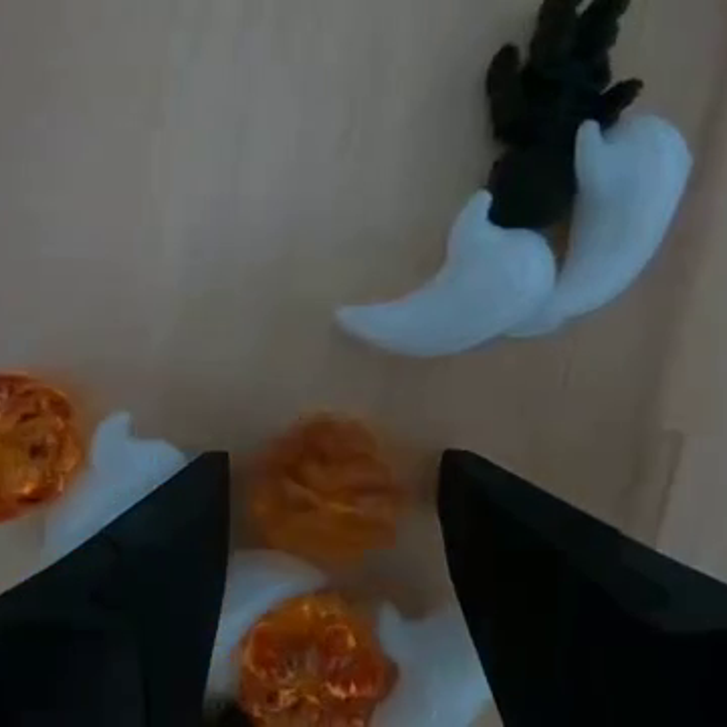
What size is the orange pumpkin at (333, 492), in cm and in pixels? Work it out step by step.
Real span ≈ 2.6 cm
Edge pixels: (251, 470), (401, 510)
Span in pixels = √((401 − 251)² + (510 − 470)²) = 155 px
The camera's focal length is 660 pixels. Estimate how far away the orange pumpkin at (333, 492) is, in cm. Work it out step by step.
Distance = focal length × real span / span in pixels = 660 × 2.6 / 155 = 11.1 cm
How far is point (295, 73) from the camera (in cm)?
10.4
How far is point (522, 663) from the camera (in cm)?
7.8
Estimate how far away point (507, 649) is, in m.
0.082
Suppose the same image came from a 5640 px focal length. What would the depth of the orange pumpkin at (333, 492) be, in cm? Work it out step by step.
Distance = focal length × real span / span in pixels = 5640 × 2.6 / 155 = 94.6 cm
